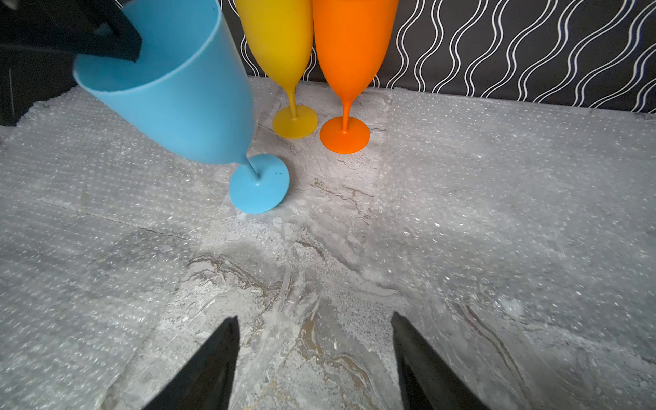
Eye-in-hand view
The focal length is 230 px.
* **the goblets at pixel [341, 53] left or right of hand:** Right
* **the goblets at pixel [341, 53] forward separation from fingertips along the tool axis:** 205 mm
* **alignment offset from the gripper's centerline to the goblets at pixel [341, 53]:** 18 mm to the right, 110 mm up
